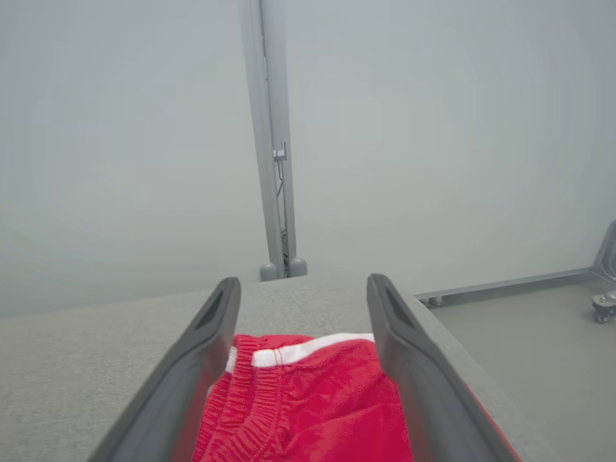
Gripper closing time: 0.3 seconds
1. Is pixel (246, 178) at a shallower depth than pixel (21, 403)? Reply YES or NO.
NO
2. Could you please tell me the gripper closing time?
0.3 seconds
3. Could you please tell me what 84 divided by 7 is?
84 divided by 7 is 12.
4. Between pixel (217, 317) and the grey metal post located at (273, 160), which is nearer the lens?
Pixel (217, 317)
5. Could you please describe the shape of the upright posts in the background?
The posts are long, straight and narrow.
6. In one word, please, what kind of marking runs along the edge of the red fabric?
Stripe
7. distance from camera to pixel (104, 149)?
22.9 inches
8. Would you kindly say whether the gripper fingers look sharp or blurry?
Blurry and out of focus
